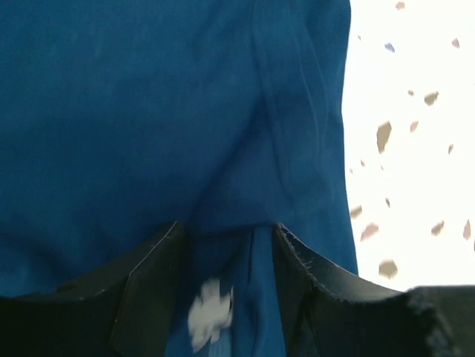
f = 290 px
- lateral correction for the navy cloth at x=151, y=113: left
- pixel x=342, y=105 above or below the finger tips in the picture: above
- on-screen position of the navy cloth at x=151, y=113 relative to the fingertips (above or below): above
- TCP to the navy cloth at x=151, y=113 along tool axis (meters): 0.040
